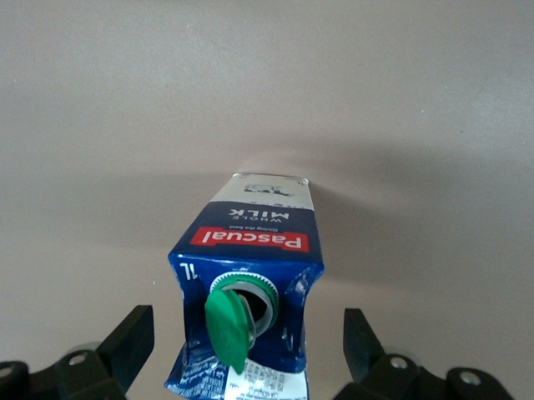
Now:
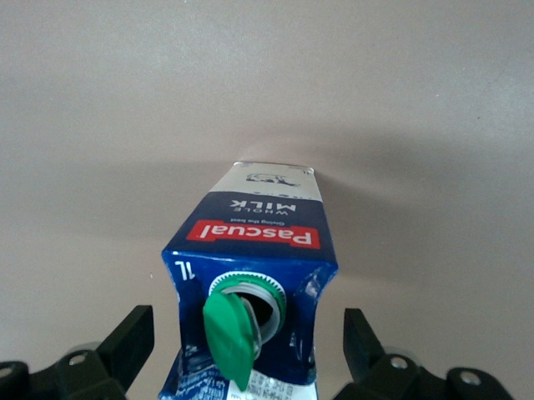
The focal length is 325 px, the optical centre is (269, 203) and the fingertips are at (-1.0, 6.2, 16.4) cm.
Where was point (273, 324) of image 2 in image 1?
[267, 319]
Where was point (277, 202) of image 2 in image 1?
[272, 211]
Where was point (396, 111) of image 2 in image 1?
[385, 125]
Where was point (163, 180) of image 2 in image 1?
[166, 191]
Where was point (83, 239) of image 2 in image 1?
[87, 247]
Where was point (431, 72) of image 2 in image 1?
[416, 90]
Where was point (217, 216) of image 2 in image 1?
[217, 223]
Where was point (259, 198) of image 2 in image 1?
[256, 207]
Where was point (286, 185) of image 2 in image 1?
[281, 195]
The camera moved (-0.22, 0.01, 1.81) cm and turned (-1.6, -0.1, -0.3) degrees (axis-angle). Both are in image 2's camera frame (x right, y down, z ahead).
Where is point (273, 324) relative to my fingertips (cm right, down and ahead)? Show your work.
In image 1: (267, 319)
Lens distortion: small
With the camera's turn undone = (267, 319) rotated by (1.6, 0.1, 0.3) degrees = (267, 309)
Parallax in y = 309 - 324 = -15 px
Pixels from centre = 309 - 203 = 106 px
Depth = (focal length · move down - pixels from centre · move ahead) / parallax = (325 · 0.01 - 106 · 1.81) / (-15) = (3.25 - 191.86) / (-15) = -188.61 / (-15) = 12.6 cm
Right of the camera = (x - centre x) · depth / focal length = (273 - 269) · 12.6 / 325 = 0.2 cm
Down from the camera = (y - centre y) · depth / focal length = (324 - 203) · 12.6 / 325 = 4.7 cm
From the fingertips = (right, down, depth) - fingertips = (0.2, 4.7, 12.6) - (-1.0, 6.2, 16.4) = (1.2, -1.5, -3.8) cm
Between the fingers? no
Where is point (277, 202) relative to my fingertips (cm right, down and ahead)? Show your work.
In image 1: (272, 211)
Lens distortion: small
With the camera's turn undone = (272, 211) rotated by (1.6, 0.1, 0.3) degrees = (273, 202)
Parallax in x = 273 - 277 = -4 px, too small to triangulate
Estimated depth ≈ 18.6 cm
Right of the camera = (x - centre x) · depth / focal length = (277 - 269) · 18.6 / 325 = 0.5 cm
Down from the camera = (y - centre y) · depth / focal length = (202 - 203) · 18.6 / 325 = -0.1 cm
From the fingertips = (right, down, depth) - fingertips = (0.5, -0.1, 18.6) - (-1.0, 6.2, 16.4) = (1.5, -6.3, 2.2) cm
Between the fingers? no
